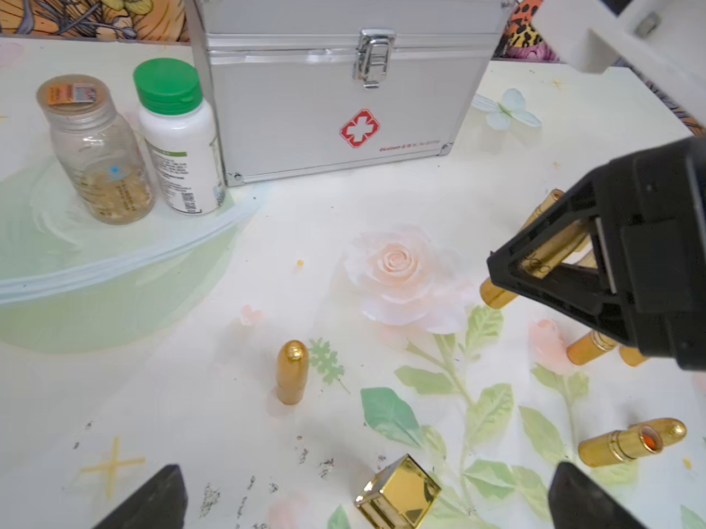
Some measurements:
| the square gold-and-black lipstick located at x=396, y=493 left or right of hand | right |
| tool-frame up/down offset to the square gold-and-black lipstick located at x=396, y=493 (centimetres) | 8 down |
